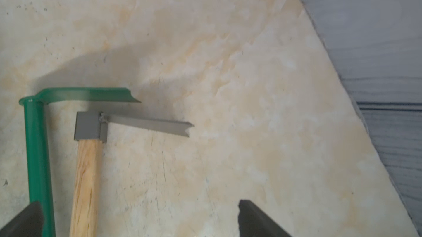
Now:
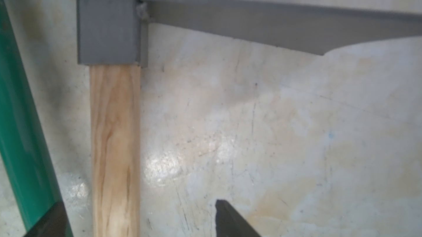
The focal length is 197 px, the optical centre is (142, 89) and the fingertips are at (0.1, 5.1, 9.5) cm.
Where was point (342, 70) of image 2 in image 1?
[202, 144]
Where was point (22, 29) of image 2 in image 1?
[48, 125]
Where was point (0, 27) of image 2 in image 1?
[42, 125]
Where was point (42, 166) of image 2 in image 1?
[48, 201]
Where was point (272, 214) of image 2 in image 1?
out of view
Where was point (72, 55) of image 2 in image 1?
[71, 138]
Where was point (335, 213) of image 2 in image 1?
out of view
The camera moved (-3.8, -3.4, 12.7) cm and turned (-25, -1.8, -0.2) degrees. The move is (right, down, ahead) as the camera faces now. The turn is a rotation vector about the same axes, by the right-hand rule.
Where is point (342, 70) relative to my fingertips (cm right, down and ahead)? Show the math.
In image 1: (202, 144)
Lens distortion: small
Without the rotation = (202, 144) rotated by (25, 1.8, 0.2) degrees = (207, 57)
Disparity in x = 207 − 342 = -135 px
Pixels from centre = 207 − 142 = 65 px
Depth = (focal length × move right − pixels from centre × move ahead) / disparity = (197 × (-3.8) − 65 × 12.7) / (-135) = (-748.6 − 825.5) / (-135) = -1574.1 / (-135) = 11.7 cm
Right of the camera = (x − centre x) × depth / focal length = (342 − 142) × 11.7 / 197 = 11.9 cm
Down from the camera = (y − centre y) × depth / focal length = (70 − 89) × 11.7 / 197 = -1.1 cm
From the fingertips = (right, down, depth) − fingertips = (11.9, -1.1, 11.7) − (0.1, 5.1, 9.5) = (11.8, -6.2, 2.2) cm
Between the fingers? no
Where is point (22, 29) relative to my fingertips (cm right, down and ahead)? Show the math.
In image 1: (48, 125)
Lens distortion: small
Without the rotation = (48, 125) rotated by (25, 1.8, 0.2) degrees = (54, 37)
Disparity in x = 54 − 22 = 32 px
Pixels from centre = 54 − 142 = -88 px
Depth = (focal length × move right − pixels from centre × move ahead) / disparity = (197 × (-3.8) − (-88) × 12.7) / 32 = (-748.6 − (-1117.6)) / 32 = 369 / 32 = 11.5 cm
Right of the camera ≈ -7.0 cm
Down from the camera ≈ -3.3 cm
From the fingertips = (right, down, depth) − fingertips = (-7.0, -3.3, 11.5) − (0.1, 5.1, 9.5) = (-7.1, -8.4, 2.0) cm
Between the fingers? no
